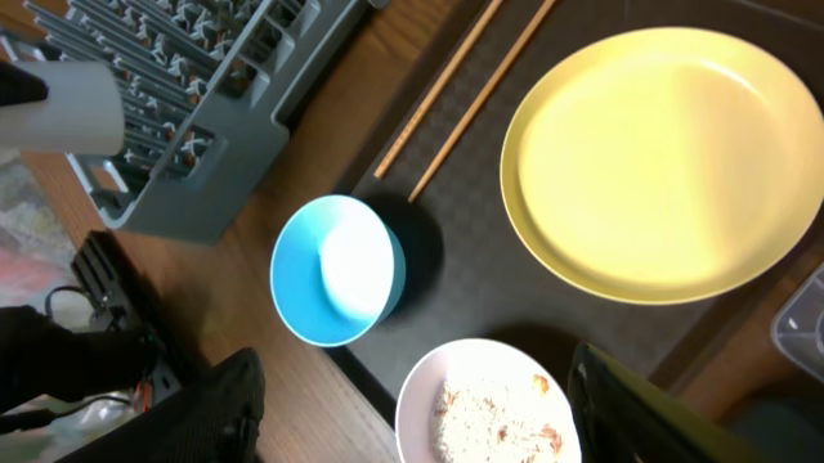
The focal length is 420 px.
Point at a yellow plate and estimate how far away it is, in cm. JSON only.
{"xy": [670, 153], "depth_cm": 28.1}
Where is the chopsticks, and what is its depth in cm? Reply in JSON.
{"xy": [440, 85], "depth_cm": 36.5}
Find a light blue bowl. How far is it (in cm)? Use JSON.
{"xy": [337, 269], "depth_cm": 38.0}
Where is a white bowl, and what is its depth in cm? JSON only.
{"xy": [496, 412], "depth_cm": 29.7}
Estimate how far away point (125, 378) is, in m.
0.42
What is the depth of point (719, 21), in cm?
28.0
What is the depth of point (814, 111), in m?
0.24
